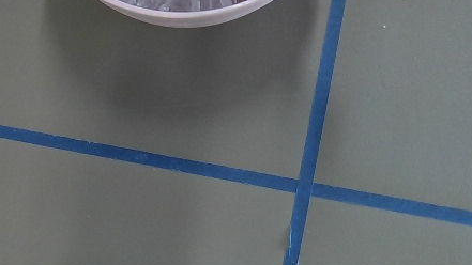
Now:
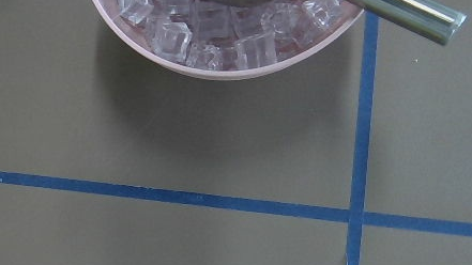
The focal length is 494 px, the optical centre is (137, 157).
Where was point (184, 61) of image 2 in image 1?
[134, 3]
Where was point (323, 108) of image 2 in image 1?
[282, 70]
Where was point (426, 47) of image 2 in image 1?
[396, 13]
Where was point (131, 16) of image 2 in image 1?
out of view
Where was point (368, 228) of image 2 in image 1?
[316, 200]
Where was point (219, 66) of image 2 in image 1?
[171, 10]
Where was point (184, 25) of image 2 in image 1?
out of view
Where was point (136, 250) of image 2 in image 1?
[72, 207]
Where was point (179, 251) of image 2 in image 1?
[117, 211]
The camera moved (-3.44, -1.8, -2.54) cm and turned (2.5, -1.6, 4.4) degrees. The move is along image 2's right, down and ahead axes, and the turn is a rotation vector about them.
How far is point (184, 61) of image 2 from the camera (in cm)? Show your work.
Same point in image 1: (134, 3)
Lens distortion: small
Corrected for the turn = (134, 3) rotated by (-2.5, 1.6, -4.4) degrees = (137, 26)
Disparity in x = 137 - 184 = -47 px
Pixels from centre = 137 - 137 = 0 px
Depth = (focal length * move right - pixels from centre * move ahead) / disparity = (494 * (-3.44) - 0 * (-2.54)) / (-47) = (-1699.36 - 0) / (-47) = -1699.36 / (-47) = 36.2 cm
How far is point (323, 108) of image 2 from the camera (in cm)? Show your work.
Same point in image 1: (282, 70)
Lens distortion: small
Corrected for the turn = (282, 70) rotated by (-2.5, 1.6, -4.4) degrees = (290, 80)
Disparity in x = 290 - 323 = -33 px
Pixels from centre = 290 - 137 = 153 px
Depth = (focal length * move right - pixels from centre * move ahead) / disparity = (494 * (-3.44) - 153 * (-2.54)) / (-33) = (-1699.36 - (-388.62)) / (-33) = -1310.74 / (-33) = 39.7 cm
